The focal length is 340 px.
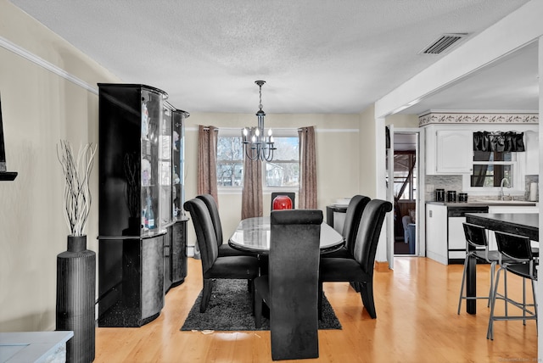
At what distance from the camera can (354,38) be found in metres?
2.73

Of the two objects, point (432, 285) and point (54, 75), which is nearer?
point (54, 75)

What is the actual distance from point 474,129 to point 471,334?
391 centimetres

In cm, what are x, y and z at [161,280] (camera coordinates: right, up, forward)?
(-105, -94, 323)

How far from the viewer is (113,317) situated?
3.00m

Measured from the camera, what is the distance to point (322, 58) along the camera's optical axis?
126 inches

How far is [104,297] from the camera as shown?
307cm

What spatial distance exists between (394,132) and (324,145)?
4.18 feet

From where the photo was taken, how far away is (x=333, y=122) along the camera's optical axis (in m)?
5.88

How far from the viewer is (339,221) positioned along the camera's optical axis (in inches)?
199

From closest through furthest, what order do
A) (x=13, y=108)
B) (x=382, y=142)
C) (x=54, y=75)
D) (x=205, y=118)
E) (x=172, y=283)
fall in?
1. (x=13, y=108)
2. (x=54, y=75)
3. (x=172, y=283)
4. (x=382, y=142)
5. (x=205, y=118)

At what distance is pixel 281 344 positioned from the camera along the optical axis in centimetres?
242

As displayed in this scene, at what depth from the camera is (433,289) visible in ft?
13.2

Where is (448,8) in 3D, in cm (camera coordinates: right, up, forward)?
(117, 115, 224)

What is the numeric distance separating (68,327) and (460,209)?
514 centimetres

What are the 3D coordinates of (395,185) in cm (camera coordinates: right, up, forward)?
(292, -9, 795)

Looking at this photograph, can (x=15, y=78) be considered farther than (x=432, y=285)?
No

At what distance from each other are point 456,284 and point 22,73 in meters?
4.85

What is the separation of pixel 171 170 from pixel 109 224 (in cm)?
113

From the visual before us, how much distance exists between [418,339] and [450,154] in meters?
3.72

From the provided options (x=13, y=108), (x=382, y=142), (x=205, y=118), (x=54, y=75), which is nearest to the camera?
(x=13, y=108)

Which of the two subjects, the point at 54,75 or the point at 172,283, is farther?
the point at 172,283

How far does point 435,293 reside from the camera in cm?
387
